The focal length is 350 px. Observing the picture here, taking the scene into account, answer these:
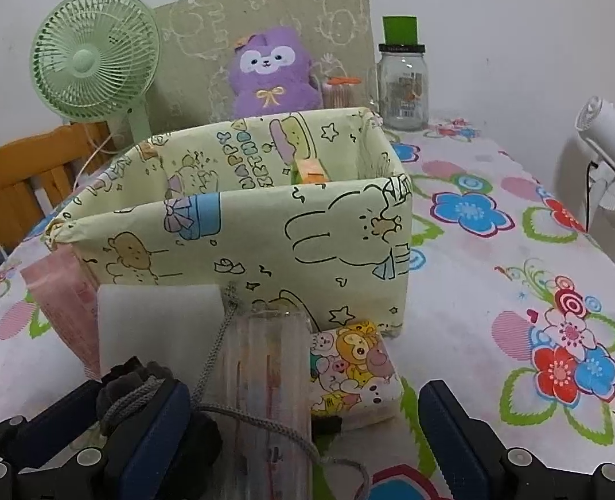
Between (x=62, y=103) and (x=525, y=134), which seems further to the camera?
(x=525, y=134)

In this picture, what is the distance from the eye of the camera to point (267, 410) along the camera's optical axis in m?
0.128

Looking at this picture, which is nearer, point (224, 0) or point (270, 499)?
point (270, 499)

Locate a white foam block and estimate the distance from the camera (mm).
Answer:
(158, 323), 159 mm

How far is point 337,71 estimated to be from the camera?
60.2cm

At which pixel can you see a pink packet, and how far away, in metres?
(60, 299), 0.155 metres

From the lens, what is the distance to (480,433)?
0.248 ft

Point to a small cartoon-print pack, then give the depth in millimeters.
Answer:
(355, 369), 157 millimeters

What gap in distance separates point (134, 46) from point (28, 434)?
48.7 cm

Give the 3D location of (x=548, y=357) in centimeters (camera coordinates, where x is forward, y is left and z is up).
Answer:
(16.7, -14.4, -5.9)

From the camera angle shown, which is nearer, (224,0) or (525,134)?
(224,0)

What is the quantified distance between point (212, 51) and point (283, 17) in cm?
14.7

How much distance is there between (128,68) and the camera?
16.12 inches

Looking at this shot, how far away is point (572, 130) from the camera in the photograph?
610 millimetres

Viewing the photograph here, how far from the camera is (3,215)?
0.725 metres

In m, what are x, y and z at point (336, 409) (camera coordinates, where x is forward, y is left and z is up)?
(0.142, -0.013, -0.068)

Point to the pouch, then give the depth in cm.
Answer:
[129,386], 12.2 cm

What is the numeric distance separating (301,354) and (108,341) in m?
0.100

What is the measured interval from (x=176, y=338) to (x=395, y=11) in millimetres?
648

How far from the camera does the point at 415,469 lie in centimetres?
13.2

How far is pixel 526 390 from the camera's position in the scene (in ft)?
0.505
